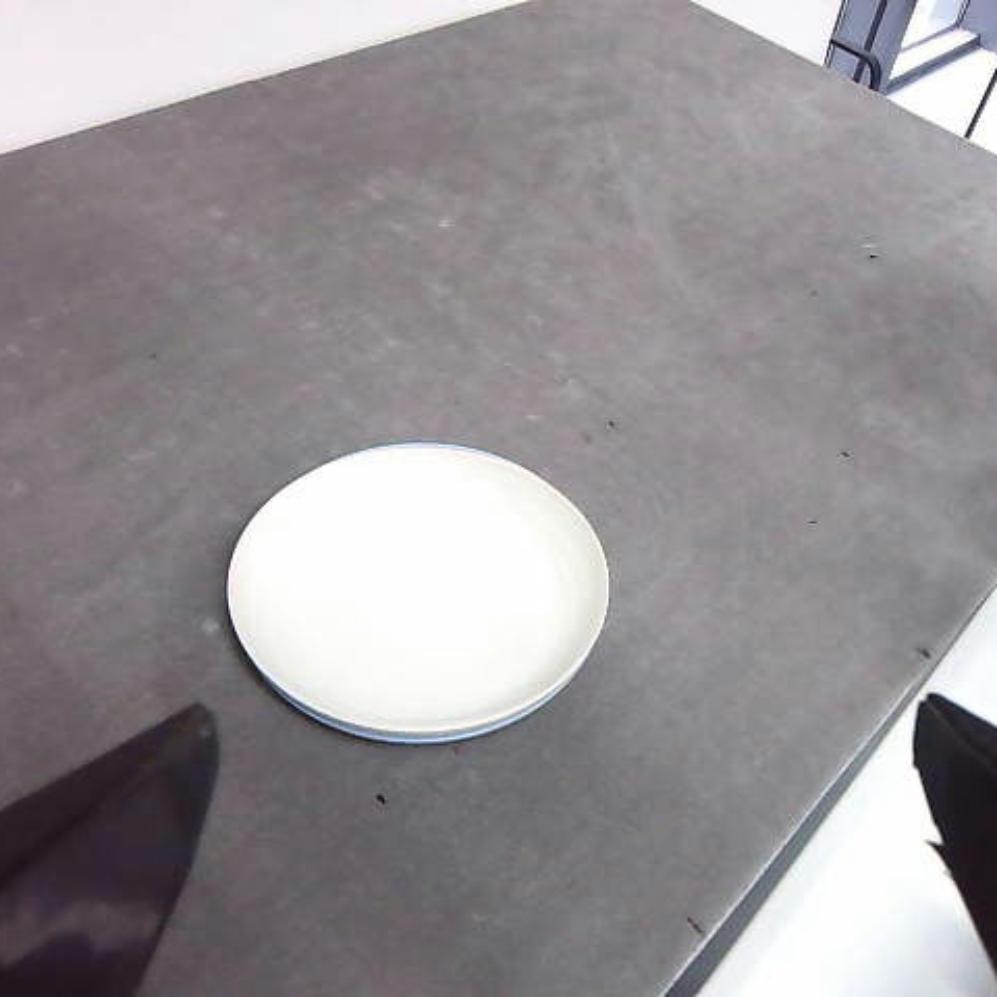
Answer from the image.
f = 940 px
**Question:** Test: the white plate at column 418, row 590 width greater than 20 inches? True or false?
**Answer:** false

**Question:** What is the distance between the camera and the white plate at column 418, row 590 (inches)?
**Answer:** 21.0 inches

